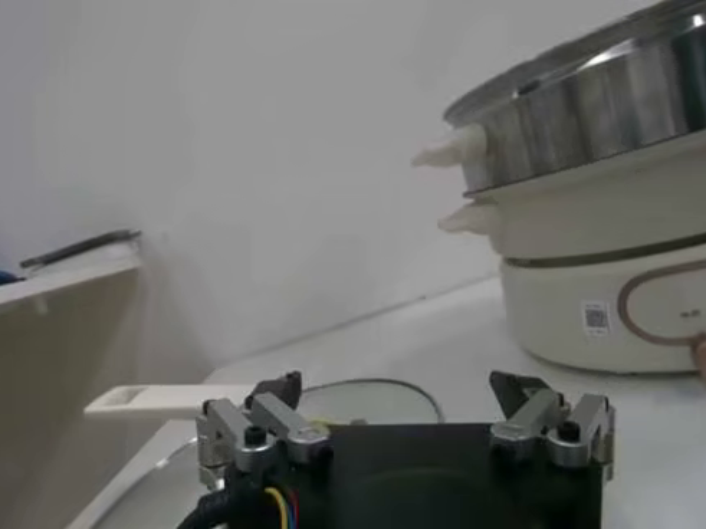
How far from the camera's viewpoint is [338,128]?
72.0cm

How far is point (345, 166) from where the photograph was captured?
0.728 metres

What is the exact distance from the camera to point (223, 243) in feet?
2.478

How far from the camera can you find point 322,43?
2.293 feet

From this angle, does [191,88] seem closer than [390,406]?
No

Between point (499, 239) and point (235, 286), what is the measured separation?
19.63 inches

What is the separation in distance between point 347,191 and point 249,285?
0.216m

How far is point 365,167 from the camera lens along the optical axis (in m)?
0.728

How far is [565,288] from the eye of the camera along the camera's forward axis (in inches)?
12.86

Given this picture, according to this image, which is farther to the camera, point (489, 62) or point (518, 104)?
point (489, 62)

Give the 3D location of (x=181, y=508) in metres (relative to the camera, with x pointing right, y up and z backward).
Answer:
(-0.133, -0.190, -0.370)

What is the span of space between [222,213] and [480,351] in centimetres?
46.4

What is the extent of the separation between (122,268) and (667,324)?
69.9 centimetres

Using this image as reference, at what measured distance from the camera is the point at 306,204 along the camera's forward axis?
74.1 cm

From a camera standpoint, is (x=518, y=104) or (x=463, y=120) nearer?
(x=518, y=104)

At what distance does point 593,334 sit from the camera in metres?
0.319

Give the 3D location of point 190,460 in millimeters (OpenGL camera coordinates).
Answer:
(-154, -187, -453)

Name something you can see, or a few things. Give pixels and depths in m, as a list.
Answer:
- steamer wall (657,85): 0.256 m
